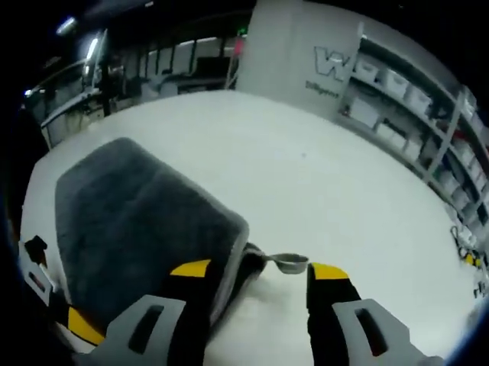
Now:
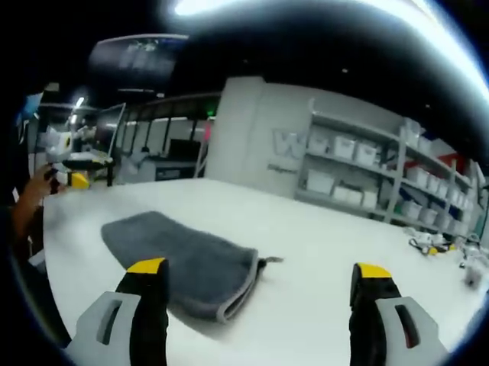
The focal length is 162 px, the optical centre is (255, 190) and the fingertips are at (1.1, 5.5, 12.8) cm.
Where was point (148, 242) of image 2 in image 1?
[91, 195]
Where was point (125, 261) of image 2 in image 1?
[62, 232]
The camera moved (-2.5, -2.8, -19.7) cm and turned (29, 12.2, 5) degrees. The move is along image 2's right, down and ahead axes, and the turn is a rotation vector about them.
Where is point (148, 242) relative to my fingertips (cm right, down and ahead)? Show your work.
Match in image 1: (91, 195)
Lens distortion: too large to triangulate
Estimated depth ~ 24.7 cm
Right of the camera ~ -20.2 cm
Down from the camera ~ 9.9 cm
Offset = (right, down, depth) - fingertips = (-20.2, 9.9, 24.7) - (1.1, 5.5, 12.8) = (-21.3, 4.4, 11.9) cm
Between the fingers? no
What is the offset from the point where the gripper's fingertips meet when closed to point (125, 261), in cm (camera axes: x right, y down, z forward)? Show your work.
Match in image 1: (62, 232)
Lens distortion: too large to triangulate
Estimated depth ~ 18.3 cm
Right of the camera ~ -21.3 cm
Down from the camera ~ 11.7 cm
Offset = (right, down, depth) - fingertips = (-21.3, 11.7, 18.3) - (1.1, 5.5, 12.8) = (-22.4, 6.2, 5.5) cm
Between the fingers? no
